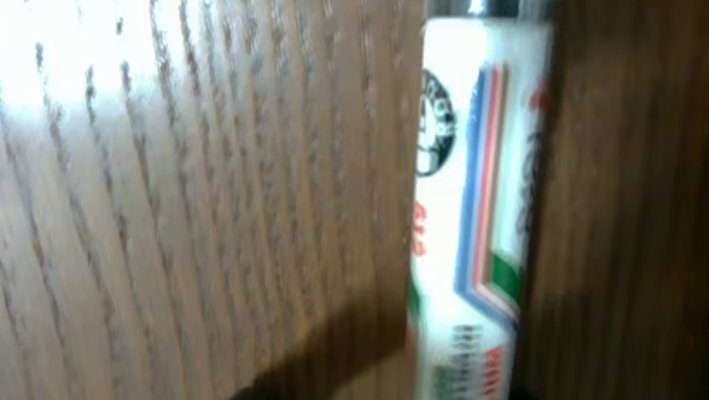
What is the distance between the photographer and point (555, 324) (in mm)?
88

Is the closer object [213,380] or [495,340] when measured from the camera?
[495,340]

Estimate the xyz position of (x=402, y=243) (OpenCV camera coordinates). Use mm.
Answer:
(7, 7, 85)

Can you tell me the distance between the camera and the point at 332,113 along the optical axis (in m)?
0.080

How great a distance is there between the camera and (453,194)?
6.4 centimetres

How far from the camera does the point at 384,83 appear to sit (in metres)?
0.078

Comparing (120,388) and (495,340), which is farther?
(120,388)

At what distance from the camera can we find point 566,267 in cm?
8.5

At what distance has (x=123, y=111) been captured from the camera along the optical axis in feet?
0.267

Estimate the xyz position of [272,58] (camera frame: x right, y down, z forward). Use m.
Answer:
(-0.011, -0.019, 0.078)

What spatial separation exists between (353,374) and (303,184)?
3.4 centimetres

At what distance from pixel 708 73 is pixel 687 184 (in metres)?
0.016

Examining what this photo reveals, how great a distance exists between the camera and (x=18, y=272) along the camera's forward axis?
0.297ft

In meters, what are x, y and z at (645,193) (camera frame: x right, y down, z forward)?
(0.043, -0.001, 0.081)

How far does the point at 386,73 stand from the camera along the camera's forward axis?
0.256ft

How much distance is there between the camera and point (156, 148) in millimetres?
83

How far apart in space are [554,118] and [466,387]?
39 millimetres

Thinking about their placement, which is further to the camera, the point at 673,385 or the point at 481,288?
the point at 673,385

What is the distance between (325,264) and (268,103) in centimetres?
2.6

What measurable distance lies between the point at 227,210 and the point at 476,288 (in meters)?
0.039

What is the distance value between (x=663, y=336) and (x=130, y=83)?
90mm
